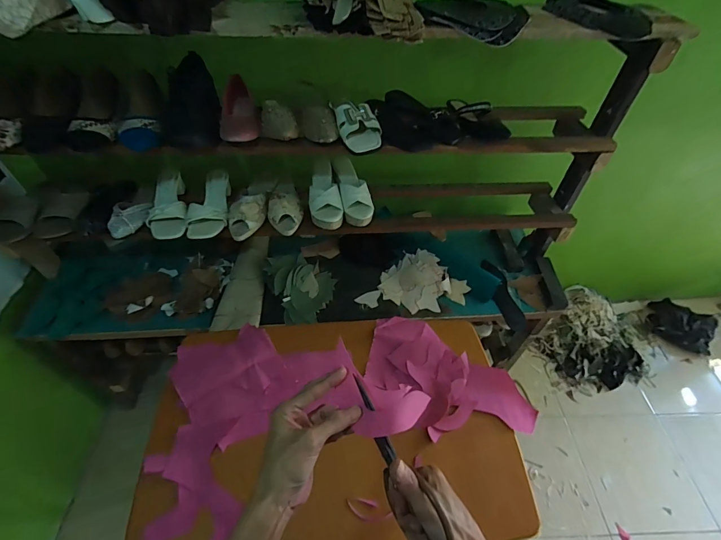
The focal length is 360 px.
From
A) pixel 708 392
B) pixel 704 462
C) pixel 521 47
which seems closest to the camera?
pixel 521 47

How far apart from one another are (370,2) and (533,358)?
1.531 meters

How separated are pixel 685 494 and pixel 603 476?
0.864 feet

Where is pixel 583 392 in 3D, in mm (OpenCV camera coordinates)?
(946, 520, 1539)

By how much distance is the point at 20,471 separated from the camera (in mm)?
1035

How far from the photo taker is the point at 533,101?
42.20 inches

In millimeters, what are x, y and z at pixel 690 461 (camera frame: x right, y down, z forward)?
(1229, 714, 1350)

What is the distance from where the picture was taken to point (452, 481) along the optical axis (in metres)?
0.705

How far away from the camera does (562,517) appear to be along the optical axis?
125.7 centimetres

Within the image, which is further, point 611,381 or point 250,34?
point 611,381

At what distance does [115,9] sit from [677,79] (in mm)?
1602

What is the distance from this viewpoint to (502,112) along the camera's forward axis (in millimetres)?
1010

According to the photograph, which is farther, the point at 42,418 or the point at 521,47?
the point at 42,418

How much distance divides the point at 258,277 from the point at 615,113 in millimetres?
1002

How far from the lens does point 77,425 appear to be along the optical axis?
122.3cm

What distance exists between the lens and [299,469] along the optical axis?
363mm

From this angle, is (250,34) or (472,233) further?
(472,233)

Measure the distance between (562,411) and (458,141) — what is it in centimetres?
125.1

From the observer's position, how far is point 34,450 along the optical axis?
108.1 centimetres

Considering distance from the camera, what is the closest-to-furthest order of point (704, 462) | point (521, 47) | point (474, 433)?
point (474, 433) → point (521, 47) → point (704, 462)

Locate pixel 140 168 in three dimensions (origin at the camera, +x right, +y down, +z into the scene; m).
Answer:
(-0.577, -0.265, 0.950)

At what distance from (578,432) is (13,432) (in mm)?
1889

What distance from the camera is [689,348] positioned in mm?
1617
